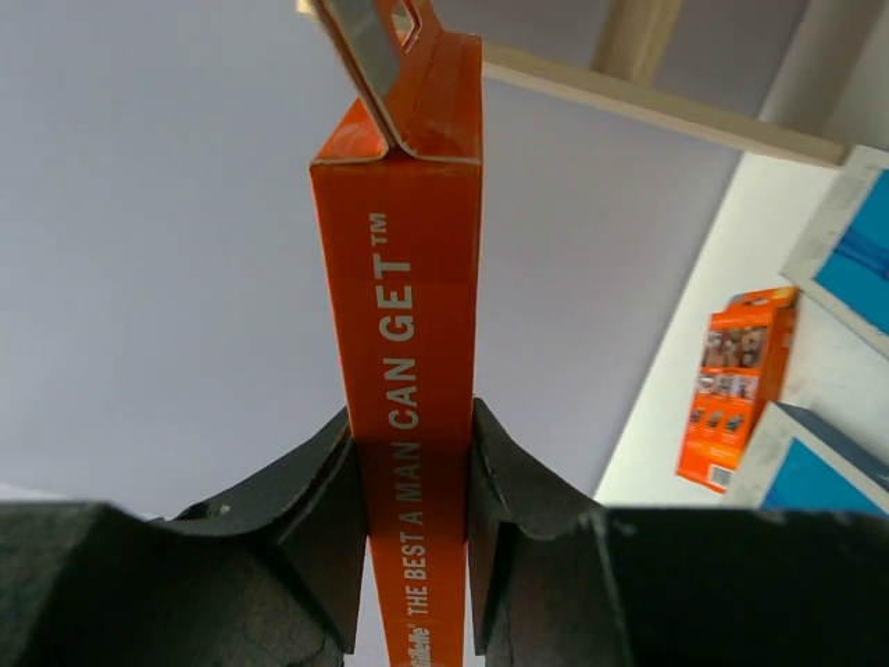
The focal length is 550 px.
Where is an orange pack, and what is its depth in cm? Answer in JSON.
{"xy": [748, 336], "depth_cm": 50.3}
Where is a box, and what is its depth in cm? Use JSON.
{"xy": [838, 263], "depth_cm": 40.5}
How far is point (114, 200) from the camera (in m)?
0.663
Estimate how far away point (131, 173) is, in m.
0.650
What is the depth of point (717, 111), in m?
0.415
